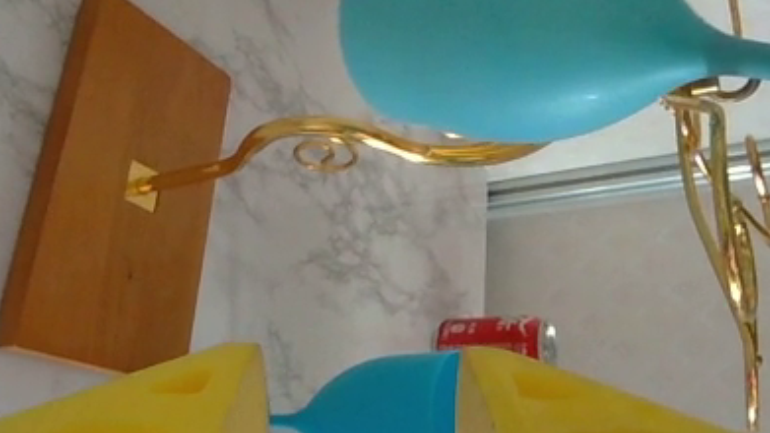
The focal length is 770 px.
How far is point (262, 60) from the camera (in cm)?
61.6
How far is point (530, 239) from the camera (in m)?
1.019
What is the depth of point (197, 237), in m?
0.485
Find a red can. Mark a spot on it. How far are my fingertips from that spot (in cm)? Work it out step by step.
Where the fingertips would meet: at (365, 386), depth: about 9.5 cm
Red can: at (520, 335), depth: about 74.6 cm
Forward = object depth - fingertip depth = 74.6 - 9.5 = 65.1 cm
Right of the fingertips: about 15.7 cm
Down from the fingertips: about 15.4 cm
Total distance = sqrt(forward^2 + right^2 + down^2) = sqrt(65.1^2 + 15.7^2 + 15.4^2) = 68.7 cm
